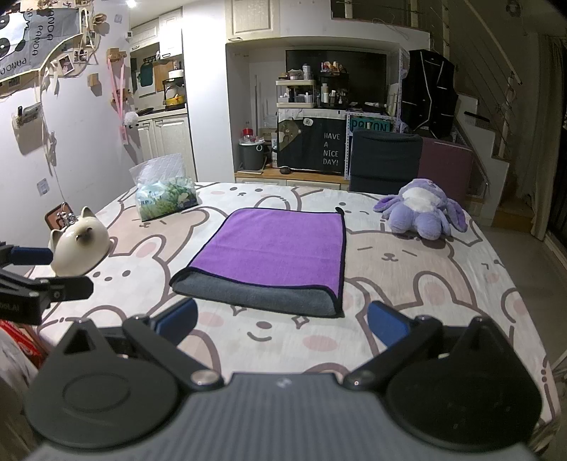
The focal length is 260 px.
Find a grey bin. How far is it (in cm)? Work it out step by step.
Location: (252, 153)
Opposite edges: (252, 144), (252, 170)
Apparent span = 170 − 144 = 26 px
Real span ≈ 25.1 cm
Depth = focal length × real span / apparent span = 260 × 25.1 / 26 = 251.0 cm
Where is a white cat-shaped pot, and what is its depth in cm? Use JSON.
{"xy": [79, 247], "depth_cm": 46.3}
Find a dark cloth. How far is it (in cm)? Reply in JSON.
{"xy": [430, 96], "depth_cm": 160.7}
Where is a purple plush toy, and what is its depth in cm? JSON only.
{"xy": [420, 207], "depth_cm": 56.7}
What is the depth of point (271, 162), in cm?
257.9
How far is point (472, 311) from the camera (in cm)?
37.8
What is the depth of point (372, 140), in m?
1.229
